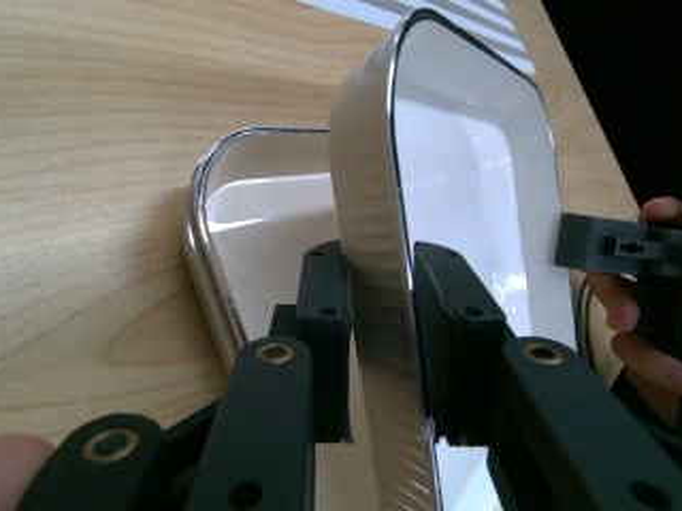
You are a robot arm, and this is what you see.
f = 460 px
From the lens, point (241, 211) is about 13.8 cm away.
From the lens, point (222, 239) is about 12.6 cm away.
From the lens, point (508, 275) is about 19.4 cm away.
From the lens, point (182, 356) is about 12.3 cm away.
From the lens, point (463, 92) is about 16.5 cm away.
